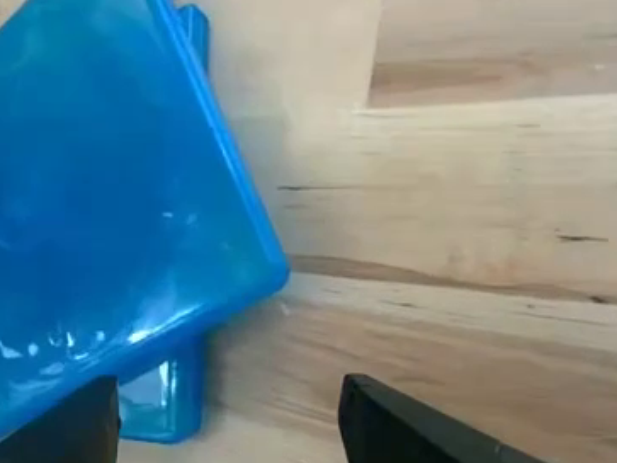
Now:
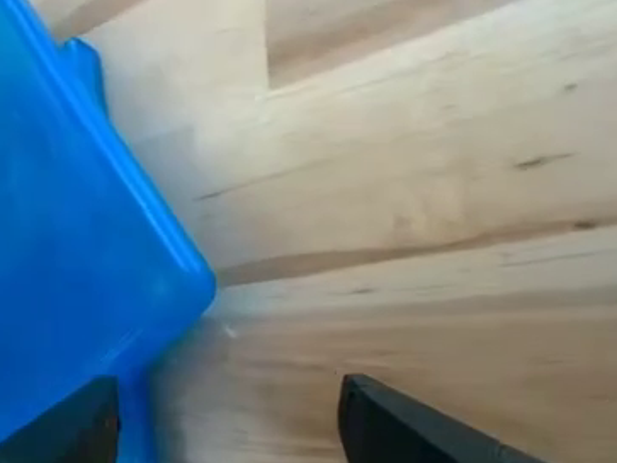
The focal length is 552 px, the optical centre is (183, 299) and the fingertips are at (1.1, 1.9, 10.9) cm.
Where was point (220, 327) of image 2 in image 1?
[277, 304]
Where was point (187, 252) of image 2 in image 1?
[272, 243]
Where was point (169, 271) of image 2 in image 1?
[249, 255]
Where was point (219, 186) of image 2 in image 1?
[303, 182]
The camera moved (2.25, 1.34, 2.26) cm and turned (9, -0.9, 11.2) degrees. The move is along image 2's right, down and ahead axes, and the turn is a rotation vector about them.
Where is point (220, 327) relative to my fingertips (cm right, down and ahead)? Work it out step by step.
Same point in image 1: (277, 304)
Lens distortion: small
Corrected for the turn = (277, 304) rotated by (-9, 0.9, -11.2) degrees = (295, 372)
Disparity in x = 295 - 220 = 75 px
Pixels from centre = 295 - 183 = 112 px
Depth = (focal length * move right - pixels from centre * move ahead) / disparity = (552 * 2.25 - 112 * 2.26) / 75 = (1242 - 253.12) / 75 = 988.88 / 75 = 13.2 cm
Right of the camera = (x - centre x) * depth / focal length = (220 - 183) * 13.2 / 552 = 0.9 cm
Down from the camera = (y - centre y) * depth / focal length = (327 - 299) * 13.2 / 552 = 0.7 cm
Offset = (right, down, depth) - fingertips = (0.9, 0.7, 13.2) - (1.1, 1.9, 10.9) = (-0.2, -1.2, 2.3) cm
Is that point where the fingertips would close? no
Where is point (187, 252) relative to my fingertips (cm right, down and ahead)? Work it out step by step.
Same point in image 1: (272, 243)
Lens distortion: small
Corrected for the turn = (272, 243) rotated by (-9, 0.9, -11.2) degrees = (276, 312)
Disparity in x = 276 - 187 = 89 px
Pixels from centre = 276 - 183 = 93 px
Depth = (focal length * move right - pixels from centre * move ahead) / disparity = (552 * 2.25 - 93 * 2.26) / 89 = (1242 - 210.18) / 89 = 1031.82 / 89 = 11.6 cm
Right of the camera = (x - centre x) * depth / focal length = (187 - 183) * 11.6 / 552 = 0.1 cm
Down from the camera = (y - centre y) * depth / focal length = (252 - 299) * 11.6 / 552 = -1.0 cm
Offset = (right, down, depth) - fingertips = (0.1, -1.0, 11.6) - (1.1, 1.9, 10.9) = (-1.0, -2.9, 0.7) cm
Is that point where the fingertips would close? no
